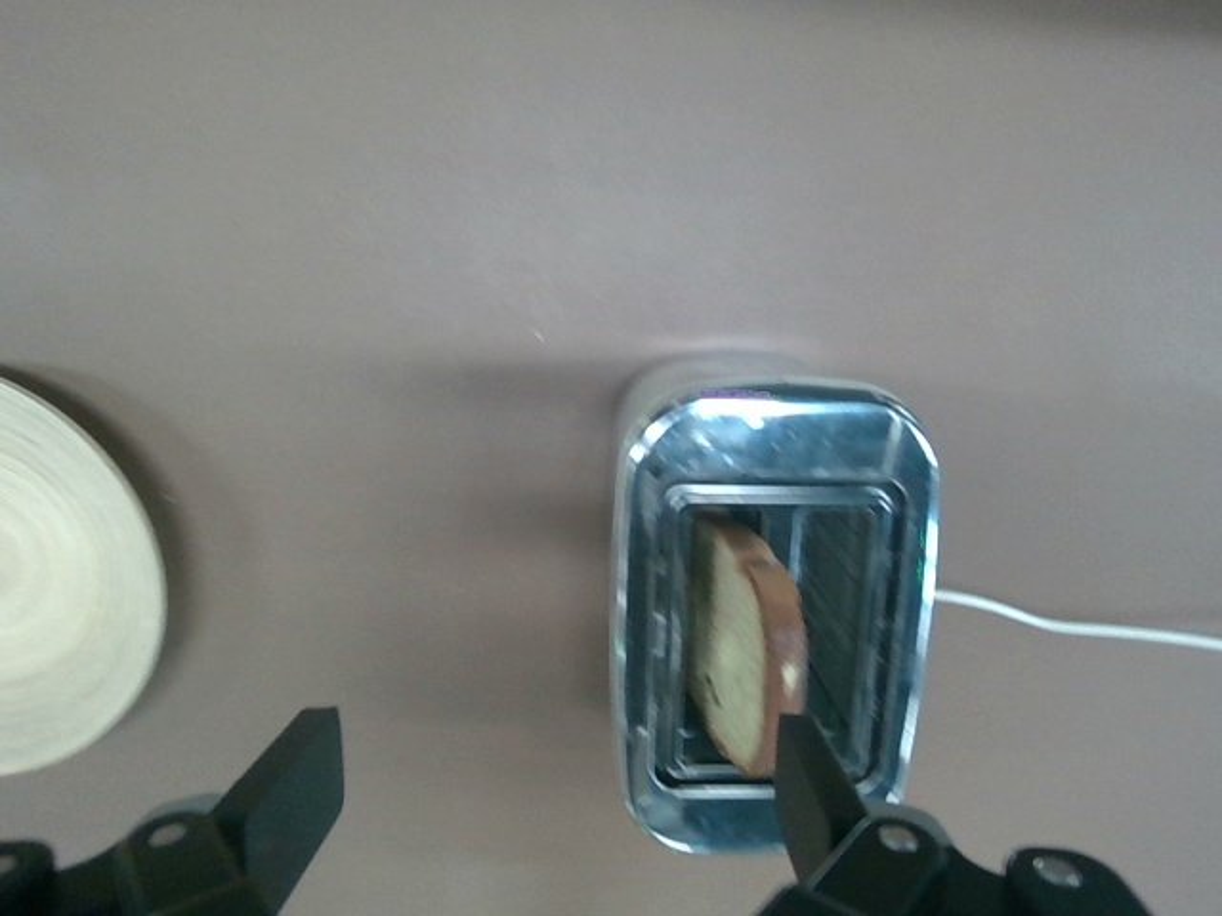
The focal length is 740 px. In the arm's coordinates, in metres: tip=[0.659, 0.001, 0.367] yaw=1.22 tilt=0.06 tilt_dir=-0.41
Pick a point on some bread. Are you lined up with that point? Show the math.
Bread: pixel (745, 647)
Going straight down, the gripper lands at: (597, 453)
Error right in the image ≈ 0.068 m
Error up in the image ≈ -0.052 m
Image right, in the arm's axes = (cos(yaw), sin(yaw)) = (cos(1.22), sin(1.22)) = (0.344, 0.939)
Image up, in the arm's axes = (-sin(yaw), cos(yaw)) = (-0.939, 0.344)
Move = error right × image right + error up × image up = 0.068 × (0.344, 0.939) + (-0.052) × (-0.939, 0.344) = (0.072, 0.046) m
Goal = tip + move = (0.659, 0.001) + (0.072, 0.046) = (0.731, 0.047) m
Distance to move = √(0.072² + 0.046²) = 0.085 m
Lined up (within 0.02 m)? 0.085 ≥ 0.02, so no
